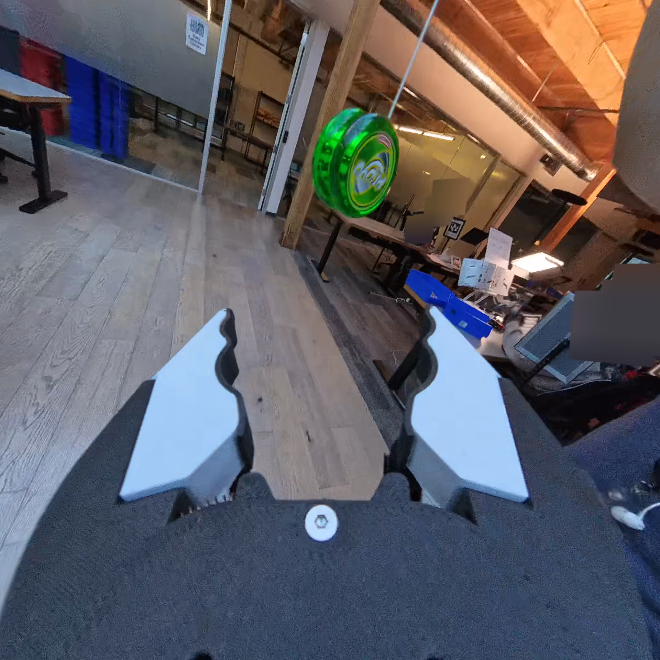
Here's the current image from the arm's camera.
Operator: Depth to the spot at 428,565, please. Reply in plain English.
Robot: Along the camera's viewing axis, the spot at 428,565 is 1.8 in out.
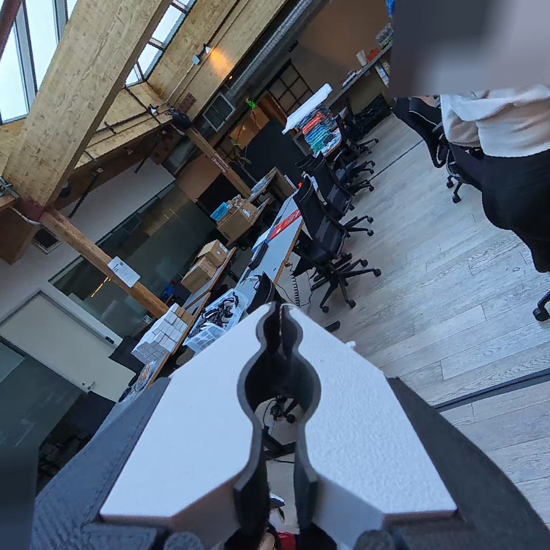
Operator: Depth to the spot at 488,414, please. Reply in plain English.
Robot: Along the camera's viewing axis, the spot at 488,414 is 64.8 in out.
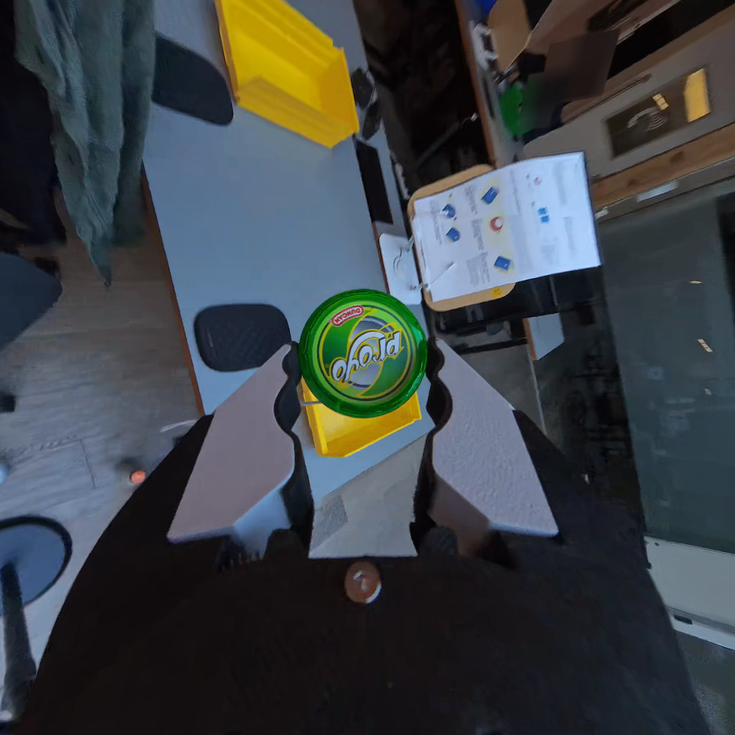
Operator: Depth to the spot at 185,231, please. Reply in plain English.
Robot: Along the camera's viewing axis, the spot at 185,231 is 22.0 in out.
